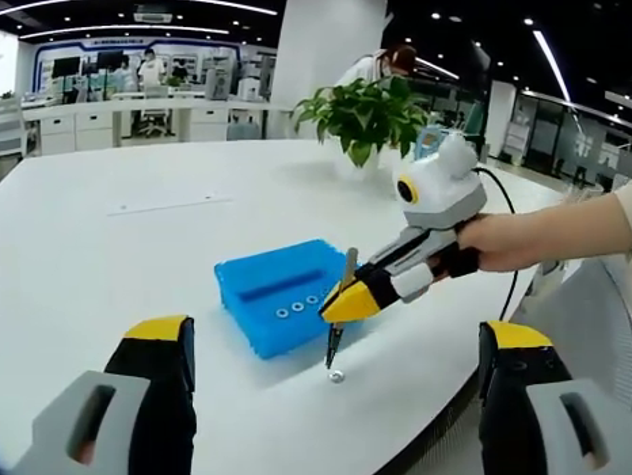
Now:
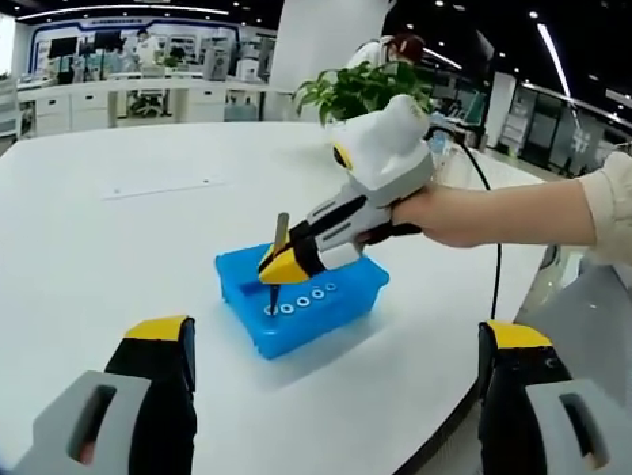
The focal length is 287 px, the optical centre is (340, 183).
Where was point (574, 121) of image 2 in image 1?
[576, 125]
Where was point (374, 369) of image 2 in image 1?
[365, 370]
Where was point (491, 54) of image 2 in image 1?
[488, 64]
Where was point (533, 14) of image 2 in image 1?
[528, 21]
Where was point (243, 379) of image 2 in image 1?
[239, 377]
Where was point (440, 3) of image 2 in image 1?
[436, 15]
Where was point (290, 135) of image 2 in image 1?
[292, 152]
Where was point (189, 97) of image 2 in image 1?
[191, 116]
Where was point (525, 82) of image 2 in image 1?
[525, 89]
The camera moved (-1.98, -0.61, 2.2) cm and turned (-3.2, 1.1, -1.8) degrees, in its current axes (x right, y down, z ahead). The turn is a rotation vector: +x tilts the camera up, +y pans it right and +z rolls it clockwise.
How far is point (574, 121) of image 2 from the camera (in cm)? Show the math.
In image 1: (576, 125)
Lens distortion: too large to triangulate
Estimated depth ≈ 396.6 cm
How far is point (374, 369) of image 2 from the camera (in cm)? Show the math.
In image 1: (365, 370)
Lens distortion: too large to triangulate
Estimated depth ≈ 24.7 cm
